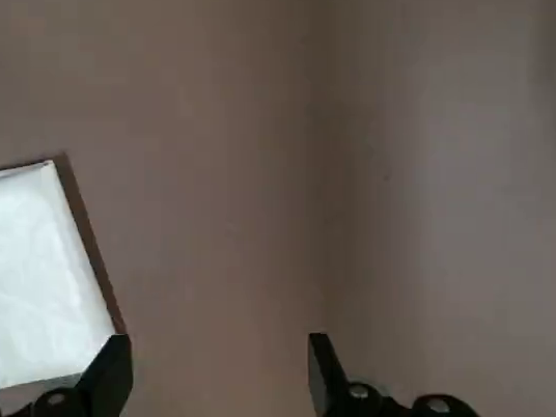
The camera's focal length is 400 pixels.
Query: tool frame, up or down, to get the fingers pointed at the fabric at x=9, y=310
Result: Move down.
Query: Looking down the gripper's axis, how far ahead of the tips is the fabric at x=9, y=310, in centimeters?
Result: Approximately 29.8 cm.
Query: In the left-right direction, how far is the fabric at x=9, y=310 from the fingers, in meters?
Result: My estimate is 0.267 m to the left.
